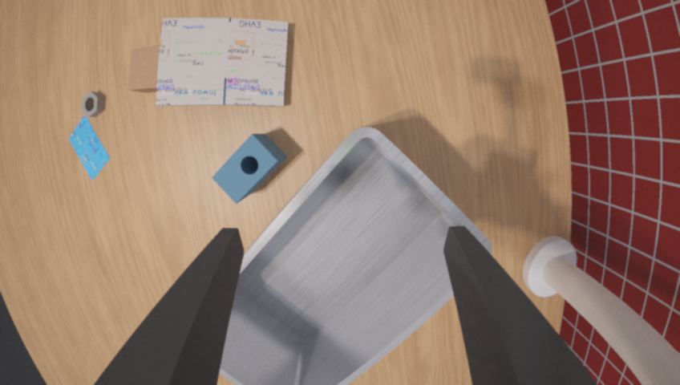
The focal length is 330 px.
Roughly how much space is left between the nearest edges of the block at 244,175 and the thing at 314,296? Around 36 mm
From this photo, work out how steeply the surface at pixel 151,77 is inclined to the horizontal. Around 0°
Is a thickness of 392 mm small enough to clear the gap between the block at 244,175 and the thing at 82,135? No
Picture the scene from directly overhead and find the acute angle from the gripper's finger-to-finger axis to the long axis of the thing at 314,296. Around 47°
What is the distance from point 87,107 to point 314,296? Around 424 mm
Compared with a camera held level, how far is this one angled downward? Around 79°
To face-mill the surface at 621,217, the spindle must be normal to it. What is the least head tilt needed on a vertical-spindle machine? Around 90°
